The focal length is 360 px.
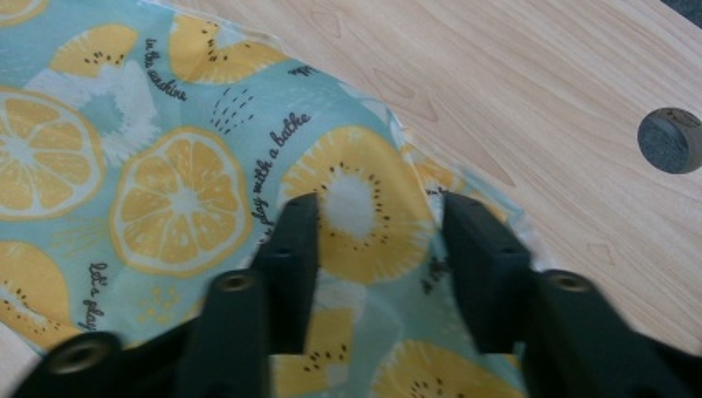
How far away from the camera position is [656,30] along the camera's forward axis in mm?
266

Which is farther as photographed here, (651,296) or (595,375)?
(651,296)

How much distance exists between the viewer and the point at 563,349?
0.055m

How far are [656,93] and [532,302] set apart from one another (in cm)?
28.2

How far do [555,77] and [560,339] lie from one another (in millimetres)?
263

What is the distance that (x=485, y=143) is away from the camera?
257 mm

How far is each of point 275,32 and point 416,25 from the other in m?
0.108

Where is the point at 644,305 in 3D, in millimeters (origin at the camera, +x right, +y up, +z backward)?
(195, -70, -236)

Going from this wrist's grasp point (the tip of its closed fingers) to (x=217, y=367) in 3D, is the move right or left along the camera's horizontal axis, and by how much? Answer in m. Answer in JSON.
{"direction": "left", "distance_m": 0.028}

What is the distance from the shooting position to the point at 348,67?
27.0cm

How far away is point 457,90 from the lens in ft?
0.866

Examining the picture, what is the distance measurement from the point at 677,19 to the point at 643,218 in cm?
15.5

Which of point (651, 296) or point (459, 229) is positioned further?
point (651, 296)

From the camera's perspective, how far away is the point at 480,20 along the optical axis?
27.2 cm

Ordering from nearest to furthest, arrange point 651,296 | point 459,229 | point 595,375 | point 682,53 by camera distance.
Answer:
point 595,375, point 459,229, point 651,296, point 682,53

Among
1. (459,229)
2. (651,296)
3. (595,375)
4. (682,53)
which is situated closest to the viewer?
(595,375)

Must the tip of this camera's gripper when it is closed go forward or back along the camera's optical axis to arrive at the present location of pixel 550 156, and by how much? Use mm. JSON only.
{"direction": "forward", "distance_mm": 142}

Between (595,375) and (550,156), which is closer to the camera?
(595,375)

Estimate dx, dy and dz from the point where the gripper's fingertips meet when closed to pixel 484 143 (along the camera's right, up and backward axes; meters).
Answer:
(0.088, 0.049, -0.145)

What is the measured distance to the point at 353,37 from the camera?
0.273 metres

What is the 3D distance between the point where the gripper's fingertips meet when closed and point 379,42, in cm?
20.5

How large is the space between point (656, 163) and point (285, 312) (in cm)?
29.2

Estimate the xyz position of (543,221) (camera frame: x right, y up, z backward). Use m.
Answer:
(0.134, -0.015, -0.247)

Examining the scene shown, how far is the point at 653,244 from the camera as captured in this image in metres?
0.242

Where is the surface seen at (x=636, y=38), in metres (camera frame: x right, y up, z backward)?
(0.214, 0.120, -0.266)

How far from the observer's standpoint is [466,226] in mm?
88
